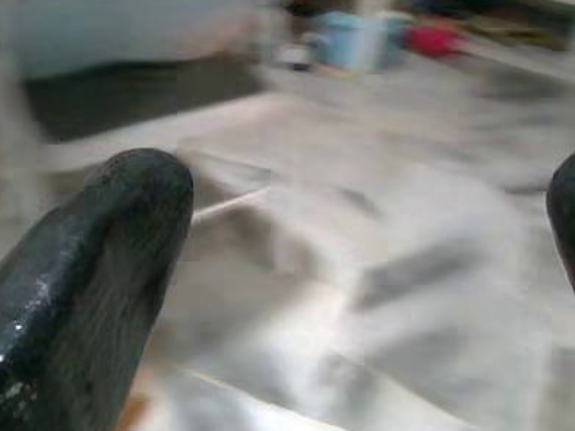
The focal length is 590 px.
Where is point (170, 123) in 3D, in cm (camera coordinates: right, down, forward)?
(-16.3, -13.0, 83.2)

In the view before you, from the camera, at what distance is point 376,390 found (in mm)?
965

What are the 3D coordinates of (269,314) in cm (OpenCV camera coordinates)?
(-3.0, 17.2, 106.5)

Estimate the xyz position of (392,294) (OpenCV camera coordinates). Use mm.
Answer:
(198, 147, 1128)

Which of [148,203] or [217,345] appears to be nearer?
[148,203]

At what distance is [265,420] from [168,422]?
140mm

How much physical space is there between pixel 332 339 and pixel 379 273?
194 millimetres

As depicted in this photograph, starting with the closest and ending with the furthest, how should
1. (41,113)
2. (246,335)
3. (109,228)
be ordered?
(109,228)
(41,113)
(246,335)

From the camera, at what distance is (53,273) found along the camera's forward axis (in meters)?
0.065

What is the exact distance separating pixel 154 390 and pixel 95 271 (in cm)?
92.1

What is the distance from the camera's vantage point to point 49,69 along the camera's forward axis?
826 millimetres

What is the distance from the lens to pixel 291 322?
1.054m

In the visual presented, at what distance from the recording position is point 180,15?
0.828 meters

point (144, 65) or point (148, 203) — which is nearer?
point (148, 203)

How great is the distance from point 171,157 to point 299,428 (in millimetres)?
868

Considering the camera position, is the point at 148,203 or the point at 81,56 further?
the point at 81,56

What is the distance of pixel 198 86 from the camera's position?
881 millimetres

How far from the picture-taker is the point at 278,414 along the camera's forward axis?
924 millimetres

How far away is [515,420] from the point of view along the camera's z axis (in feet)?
3.094

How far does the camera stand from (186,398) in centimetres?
93.2

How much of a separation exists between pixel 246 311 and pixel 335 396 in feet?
0.708

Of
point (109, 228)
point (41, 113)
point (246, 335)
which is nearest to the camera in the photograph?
point (109, 228)

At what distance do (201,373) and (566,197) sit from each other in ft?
3.029
